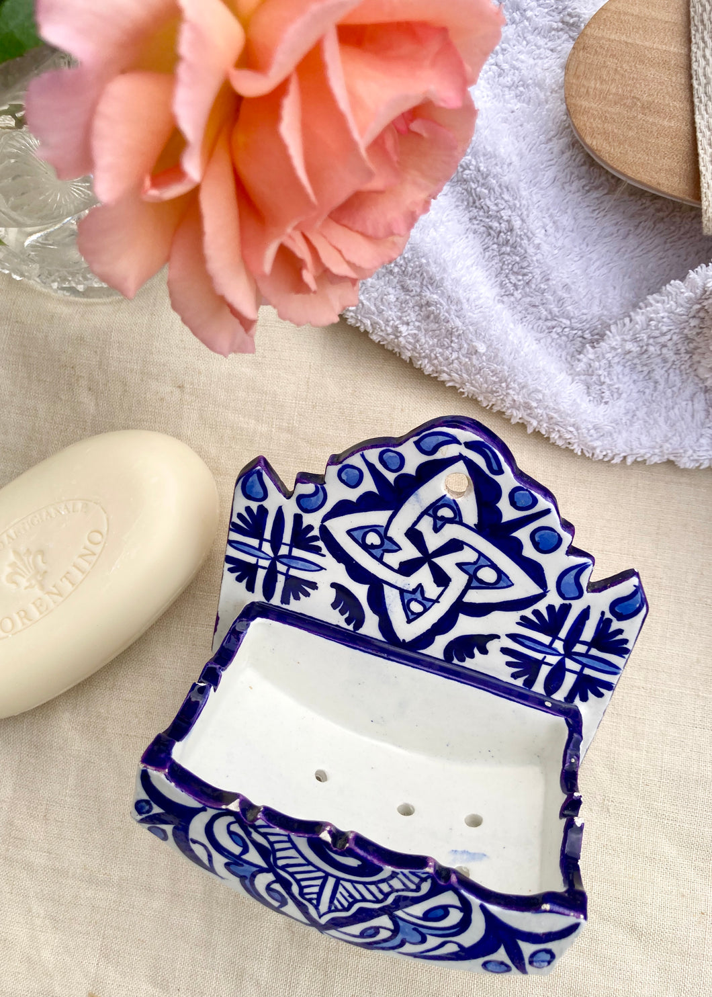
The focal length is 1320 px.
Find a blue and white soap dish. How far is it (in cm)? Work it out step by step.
Position in the image: (398, 704)
Edges: (378, 947), (426, 424)
Size in the image = √((426 − 378)² + (947 − 424)²) = 525 px
Physical size ≈ 16.5 cm
Depth = focal length × physical size / size in the image = 1320 × 16.5 / 525 = 41.5 cm
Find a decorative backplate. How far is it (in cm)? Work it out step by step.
Position in the image: (438, 564)
Edges: (234, 494), (638, 629)
Size in the image = √((638 − 234)² + (629 − 494)²) = 426 px
Physical size ≈ 13.3 cm
Depth = focal length × physical size / size in the image = 1320 × 13.3 / 426 = 41.2 cm
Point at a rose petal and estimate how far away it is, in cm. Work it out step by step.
Position in the image: (271, 170)
Edges: (263, 271), (277, 88)
Size in the image = √((277 − 263)² + (271 − 88)²) = 184 px
Physical size ≈ 4.2 cm
Depth = focal length × physical size / size in the image = 1320 × 4.2 / 184 = 30.1 cm
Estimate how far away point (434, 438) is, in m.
0.390
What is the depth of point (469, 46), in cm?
31.1
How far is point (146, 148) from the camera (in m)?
0.296
